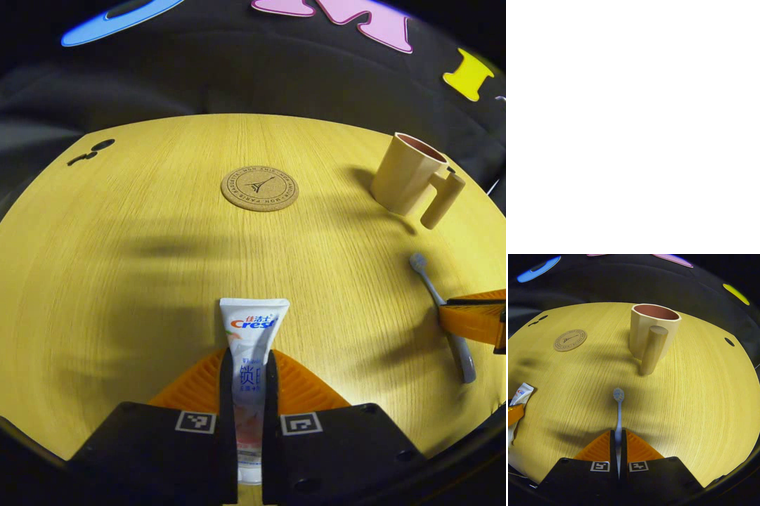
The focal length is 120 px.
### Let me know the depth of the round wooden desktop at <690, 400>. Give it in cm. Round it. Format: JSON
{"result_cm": 18}

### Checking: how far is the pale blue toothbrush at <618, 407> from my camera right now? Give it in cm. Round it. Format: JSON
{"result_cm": 16}

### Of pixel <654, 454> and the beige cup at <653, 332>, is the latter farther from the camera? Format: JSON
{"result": true}

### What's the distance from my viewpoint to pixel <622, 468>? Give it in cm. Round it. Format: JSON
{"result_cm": 6}

